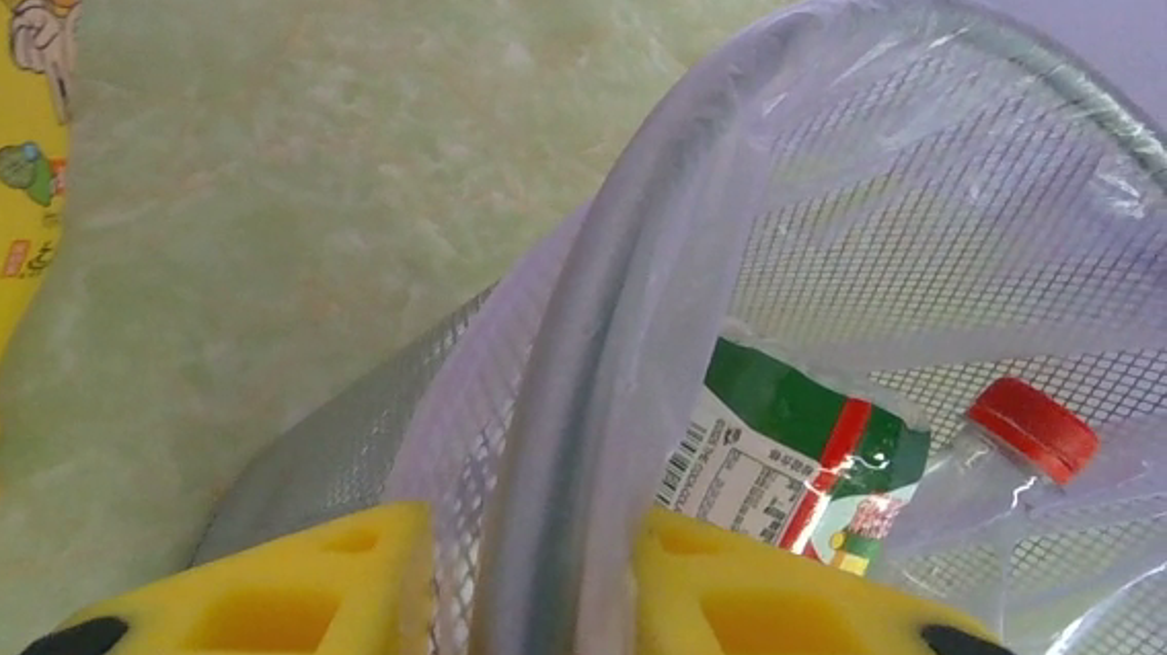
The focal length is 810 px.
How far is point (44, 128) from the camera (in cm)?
27.4
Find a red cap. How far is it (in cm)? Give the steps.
Position in the image: (1009, 411)
Edge pixels: (1019, 450), (1053, 401)
Apparent span = sqrt((1053 - 1019)^2 + (450 - 401)^2) = 60 px
Real span: about 1.7 cm
Depth = focal length * real span / apparent span = 810 * 1.7 / 60 = 22.9 cm
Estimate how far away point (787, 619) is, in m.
0.07
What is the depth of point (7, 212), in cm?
25.8
